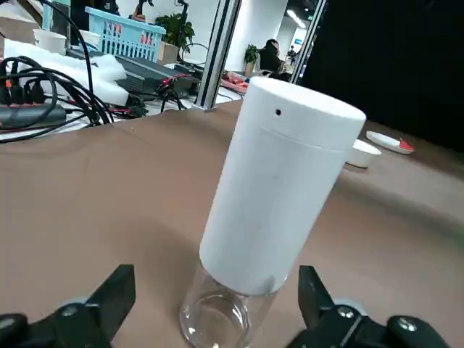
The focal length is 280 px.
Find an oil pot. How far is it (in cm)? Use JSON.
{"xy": [279, 181], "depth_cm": 13.1}
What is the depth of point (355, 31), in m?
1.490
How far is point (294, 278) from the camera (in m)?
0.284
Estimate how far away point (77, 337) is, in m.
0.077
